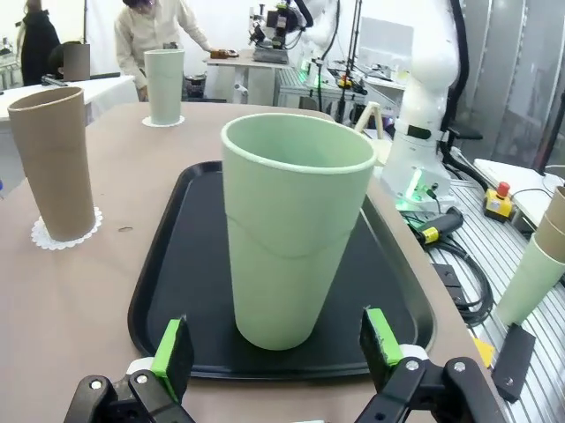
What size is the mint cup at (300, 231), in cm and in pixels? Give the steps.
Actual span ≈ 15.5 cm
Edges: (297, 115), (304, 340)
Span in the image = √((304 - 297)² + (340 - 115)²) = 225 px
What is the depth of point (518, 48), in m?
1.995
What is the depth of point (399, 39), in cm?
183.7
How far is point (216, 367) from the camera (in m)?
0.199
